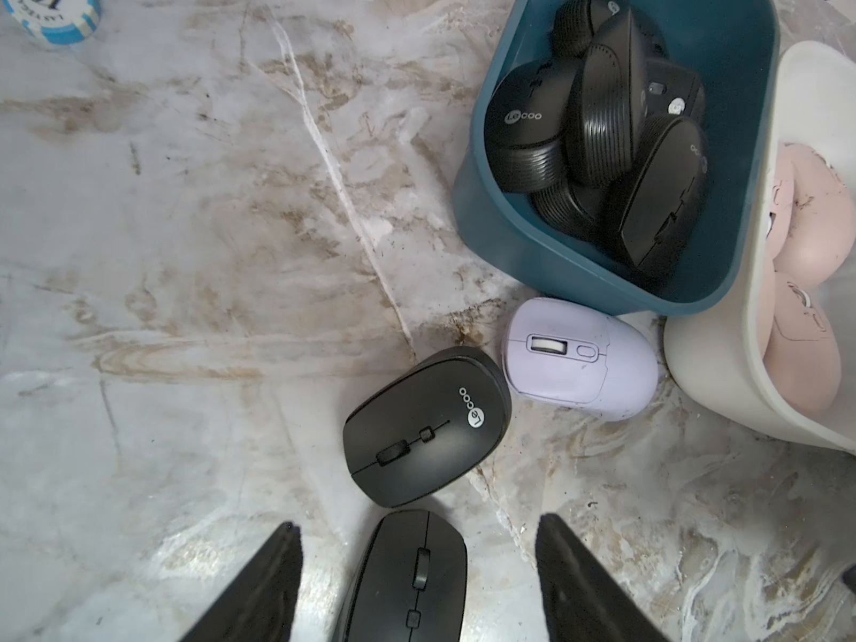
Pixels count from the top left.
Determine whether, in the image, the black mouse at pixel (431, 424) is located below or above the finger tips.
above

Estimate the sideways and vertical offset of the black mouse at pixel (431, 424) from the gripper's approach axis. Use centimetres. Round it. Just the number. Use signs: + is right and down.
[1, 3]

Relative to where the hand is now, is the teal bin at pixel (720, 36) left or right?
right

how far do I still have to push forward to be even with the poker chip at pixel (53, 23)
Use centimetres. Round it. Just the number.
17

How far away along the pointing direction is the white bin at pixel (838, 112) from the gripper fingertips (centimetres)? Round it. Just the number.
25

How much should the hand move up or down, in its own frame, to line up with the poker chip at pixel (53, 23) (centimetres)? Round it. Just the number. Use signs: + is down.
-14

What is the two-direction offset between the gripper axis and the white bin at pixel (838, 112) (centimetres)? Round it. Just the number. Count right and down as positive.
[32, -10]

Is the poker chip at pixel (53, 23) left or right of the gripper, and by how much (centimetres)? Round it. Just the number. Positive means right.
-19

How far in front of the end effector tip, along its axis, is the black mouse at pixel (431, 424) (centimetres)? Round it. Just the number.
8

